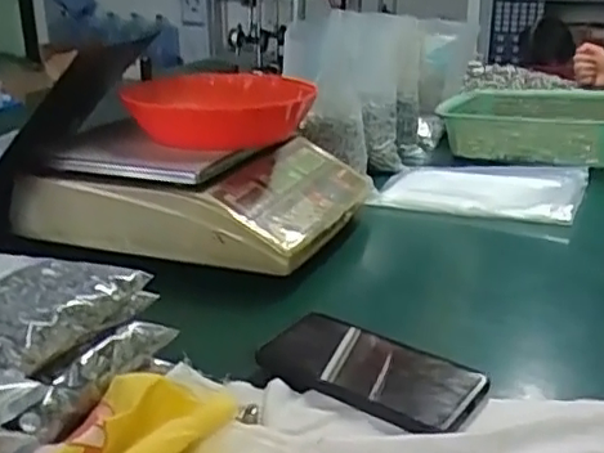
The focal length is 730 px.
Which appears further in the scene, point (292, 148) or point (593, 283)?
point (292, 148)

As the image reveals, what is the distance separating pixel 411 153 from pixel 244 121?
17.74 inches

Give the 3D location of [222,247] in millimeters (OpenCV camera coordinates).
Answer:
(-75, 20, 697)

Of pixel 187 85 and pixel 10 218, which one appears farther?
pixel 187 85

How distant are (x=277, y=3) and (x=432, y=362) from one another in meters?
1.19

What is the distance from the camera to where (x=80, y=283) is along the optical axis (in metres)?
0.49

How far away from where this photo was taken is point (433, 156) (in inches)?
46.62

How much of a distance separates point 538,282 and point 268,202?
0.28 metres

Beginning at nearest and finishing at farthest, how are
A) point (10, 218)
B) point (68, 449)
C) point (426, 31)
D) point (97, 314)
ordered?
1. point (68, 449)
2. point (97, 314)
3. point (10, 218)
4. point (426, 31)

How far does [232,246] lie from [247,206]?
1.76 inches

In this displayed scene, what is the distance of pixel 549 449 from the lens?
0.45 m

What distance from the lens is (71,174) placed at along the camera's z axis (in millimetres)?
736

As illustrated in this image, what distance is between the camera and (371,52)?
104.8 centimetres

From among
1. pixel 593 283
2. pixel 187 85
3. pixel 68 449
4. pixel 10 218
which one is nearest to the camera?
pixel 68 449

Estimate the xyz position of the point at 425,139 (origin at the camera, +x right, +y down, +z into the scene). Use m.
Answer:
(0.202, -0.142, 1.191)

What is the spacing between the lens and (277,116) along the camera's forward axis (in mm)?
759

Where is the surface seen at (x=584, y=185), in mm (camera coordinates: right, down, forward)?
(369, -53, 943)

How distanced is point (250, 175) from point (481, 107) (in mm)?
510

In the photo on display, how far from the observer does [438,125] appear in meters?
1.19

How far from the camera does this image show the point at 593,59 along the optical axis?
1.45 metres

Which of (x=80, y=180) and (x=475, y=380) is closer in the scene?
(x=475, y=380)

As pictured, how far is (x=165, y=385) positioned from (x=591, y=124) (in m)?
0.78

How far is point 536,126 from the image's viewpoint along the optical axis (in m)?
1.05
